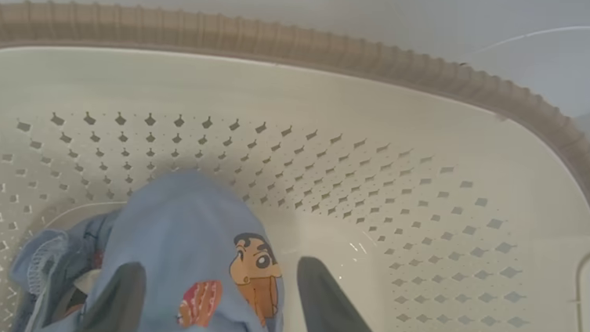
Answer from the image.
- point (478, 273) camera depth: 225 millimetres
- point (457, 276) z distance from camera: 236 millimetres
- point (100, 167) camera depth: 203 millimetres
